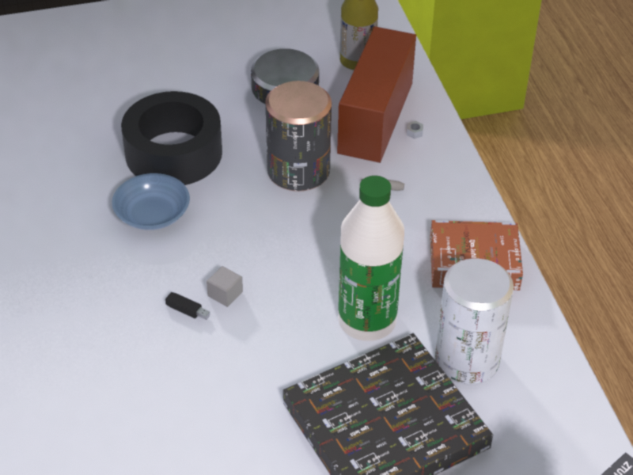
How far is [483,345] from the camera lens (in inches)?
47.75

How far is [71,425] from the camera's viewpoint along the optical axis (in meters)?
1.221

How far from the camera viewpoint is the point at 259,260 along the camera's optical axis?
54.19 inches

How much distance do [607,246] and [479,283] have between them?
137.3 centimetres

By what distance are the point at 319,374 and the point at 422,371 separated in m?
0.103

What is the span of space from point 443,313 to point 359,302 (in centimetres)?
9.1

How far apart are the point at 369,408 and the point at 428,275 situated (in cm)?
21.0

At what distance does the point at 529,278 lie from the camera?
136.2cm

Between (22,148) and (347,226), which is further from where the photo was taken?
(22,148)

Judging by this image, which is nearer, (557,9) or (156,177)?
(156,177)

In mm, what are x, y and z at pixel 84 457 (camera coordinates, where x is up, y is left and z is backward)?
(-210, 221, -1195)

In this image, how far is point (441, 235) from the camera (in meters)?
1.367

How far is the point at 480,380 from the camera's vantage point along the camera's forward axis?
4.113ft

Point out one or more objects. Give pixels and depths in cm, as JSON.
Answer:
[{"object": "box", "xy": [387, 414], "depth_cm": 120.4}]

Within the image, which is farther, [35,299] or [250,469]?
[35,299]

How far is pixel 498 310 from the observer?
1181 mm

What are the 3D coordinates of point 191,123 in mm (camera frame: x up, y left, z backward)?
(136, 150, -1505)

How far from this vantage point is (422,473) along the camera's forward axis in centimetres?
116.9
